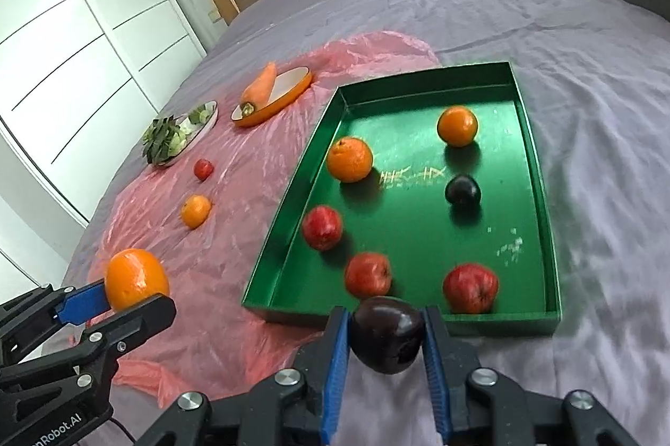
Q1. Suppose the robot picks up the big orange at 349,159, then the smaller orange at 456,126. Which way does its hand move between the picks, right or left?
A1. right

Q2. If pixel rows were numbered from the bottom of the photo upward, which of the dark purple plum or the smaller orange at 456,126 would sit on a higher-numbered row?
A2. the smaller orange

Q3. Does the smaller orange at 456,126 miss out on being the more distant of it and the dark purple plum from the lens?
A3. no

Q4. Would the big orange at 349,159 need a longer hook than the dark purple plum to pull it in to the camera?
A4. yes

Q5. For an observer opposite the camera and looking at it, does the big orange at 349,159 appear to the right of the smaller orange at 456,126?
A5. yes

